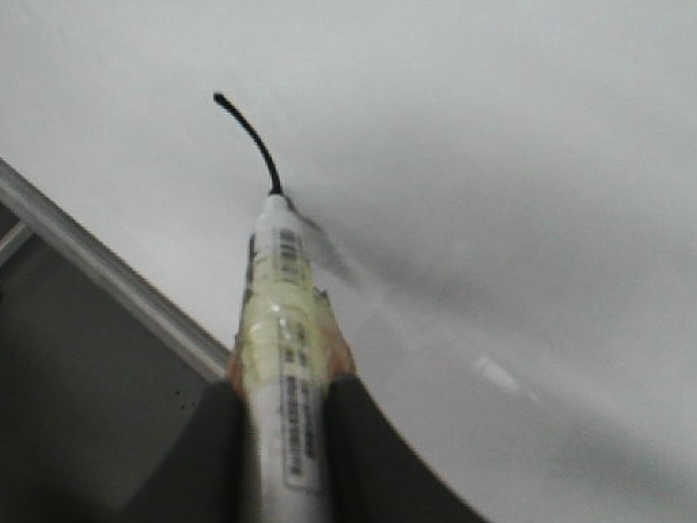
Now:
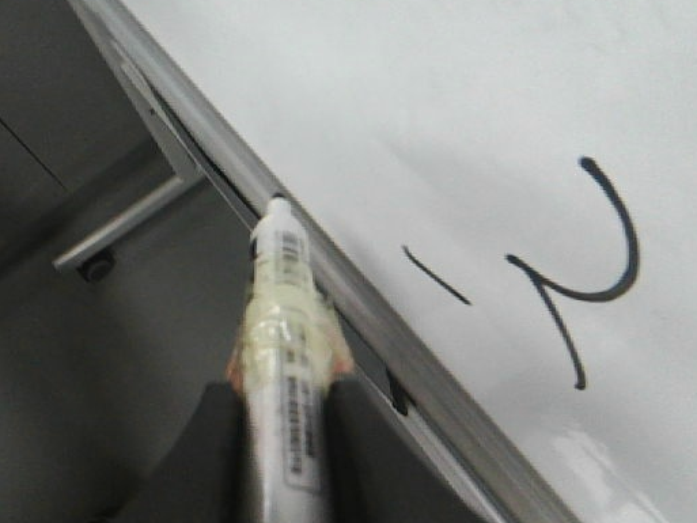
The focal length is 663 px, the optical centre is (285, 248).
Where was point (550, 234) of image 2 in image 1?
[220, 170]
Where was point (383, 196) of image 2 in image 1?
[100, 166]
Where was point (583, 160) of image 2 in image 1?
[216, 95]
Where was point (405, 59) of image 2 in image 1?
[67, 29]
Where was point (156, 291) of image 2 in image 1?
[51, 313]
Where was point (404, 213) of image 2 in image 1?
[119, 179]
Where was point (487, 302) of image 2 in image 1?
[202, 246]
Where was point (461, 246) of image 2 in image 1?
[168, 199]
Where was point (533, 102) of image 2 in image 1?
[166, 49]
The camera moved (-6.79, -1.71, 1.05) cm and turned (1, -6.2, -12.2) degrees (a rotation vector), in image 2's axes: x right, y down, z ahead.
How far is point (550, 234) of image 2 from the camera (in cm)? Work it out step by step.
Match in image 1: (220, 170)
Lens distortion: small
With the camera's turn undone = (220, 170) rotated by (-1, 6.2, 12.2) degrees = (308, 178)
Disparity in x = 308 − 550 = -242 px
Pixels from centre = 308 − 285 = 23 px
Depth = (focal length × move right − pixels from centre × move ahead) / disparity = (663 × (-6.79) − 23 × 1.05) / (-242) = (-4501.77 − 24.15) / (-242) = -4525.92 / (-242) = 18.7 cm
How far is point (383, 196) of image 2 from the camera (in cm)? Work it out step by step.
Match in image 1: (100, 166)
Lens distortion: small
With the camera's turn undone = (100, 166) rotated by (-1, 6.2, 12.2) degrees = (195, 151)
Disparity in x = 195 − 383 = -188 px
Pixels from centre = 195 − 285 = -90 px
Depth = (focal length × move right − pixels from centre × move ahead) / disparity = (663 × (-6.79) − (-90) × 1.05) / (-188) = (-4501.77 − (-94.5)) / (-188) = -4407.27 / (-188) = 23.4 cm
